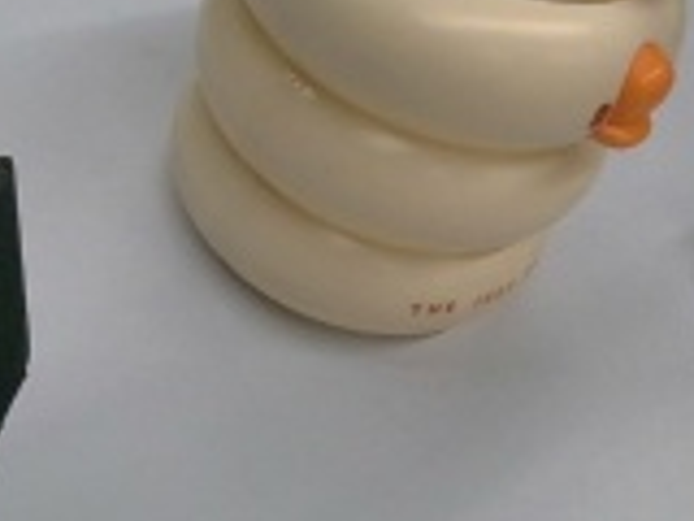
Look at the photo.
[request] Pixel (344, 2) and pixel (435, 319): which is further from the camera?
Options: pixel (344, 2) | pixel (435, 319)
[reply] pixel (435, 319)
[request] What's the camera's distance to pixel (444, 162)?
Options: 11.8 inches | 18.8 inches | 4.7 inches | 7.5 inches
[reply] 7.5 inches
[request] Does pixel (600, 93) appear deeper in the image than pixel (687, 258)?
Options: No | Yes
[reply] No
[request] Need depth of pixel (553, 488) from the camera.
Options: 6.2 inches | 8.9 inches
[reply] 8.9 inches
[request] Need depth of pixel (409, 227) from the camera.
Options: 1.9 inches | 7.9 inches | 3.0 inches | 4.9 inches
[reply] 7.9 inches
